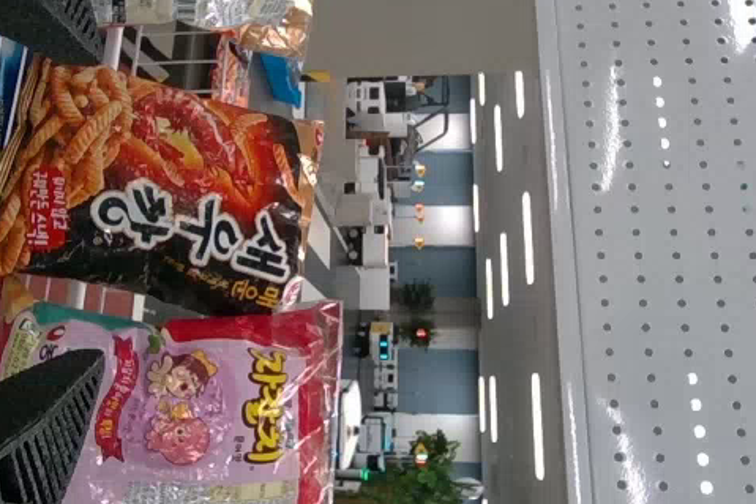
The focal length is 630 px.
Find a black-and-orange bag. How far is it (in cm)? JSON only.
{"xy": [171, 168], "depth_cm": 37.0}
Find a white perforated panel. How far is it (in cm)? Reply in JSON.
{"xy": [693, 242], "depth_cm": 41.1}
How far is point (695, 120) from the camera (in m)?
0.434
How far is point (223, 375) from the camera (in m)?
0.351
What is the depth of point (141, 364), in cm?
33.5
